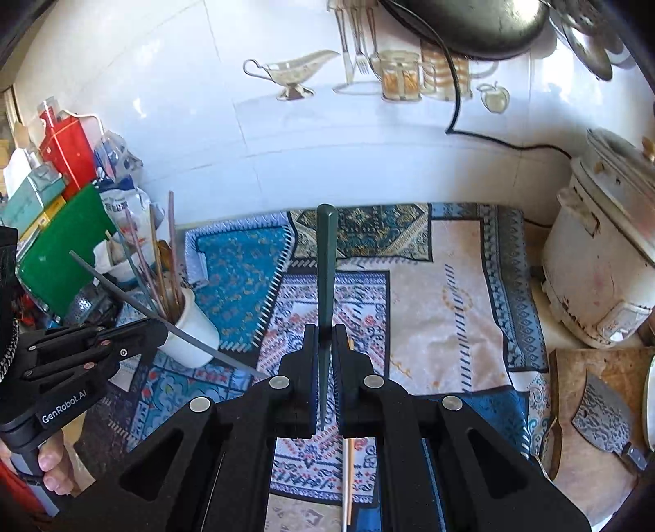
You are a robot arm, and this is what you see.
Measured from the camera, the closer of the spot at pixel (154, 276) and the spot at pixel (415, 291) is the spot at pixel (154, 276).
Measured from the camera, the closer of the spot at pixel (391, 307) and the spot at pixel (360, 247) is the spot at pixel (391, 307).
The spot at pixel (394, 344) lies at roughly 0.300 m from the camera.
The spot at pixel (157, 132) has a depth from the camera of 0.341 m.
